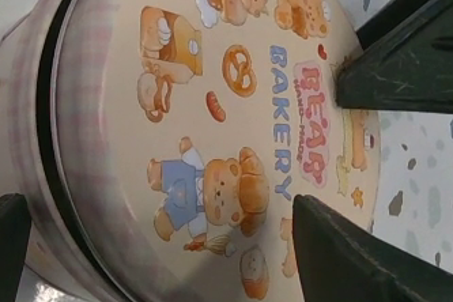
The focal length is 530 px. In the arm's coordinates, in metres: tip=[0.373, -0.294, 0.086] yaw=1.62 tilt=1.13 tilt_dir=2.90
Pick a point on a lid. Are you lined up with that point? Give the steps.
Lid: pixel (204, 42)
Spot straight below the gripper: (158, 206)
Error right in the picture ~ 0.008 m
Error up in the picture ~ 0.047 m
Picture right, in the arm's axes = (cos(yaw), sin(yaw)) = (cos(1.62), sin(1.62)) = (-0.049, 0.999)
Picture up, in the arm's axes = (-sin(yaw), cos(yaw)) = (-0.999, -0.049)
Move = error right * picture right + error up * picture up = 0.008 * (-0.049, 0.999) + 0.047 * (-0.999, -0.049) = (-0.047, 0.006) m
New position = tip + move = (0.373, -0.294) + (-0.047, 0.006) = (0.326, -0.288) m
Length of the move = sqrt((-0.047)**2 + 0.006**2) = 0.047 m
Lined up (within 0.02 m)? 0.047 >= 0.02, so no
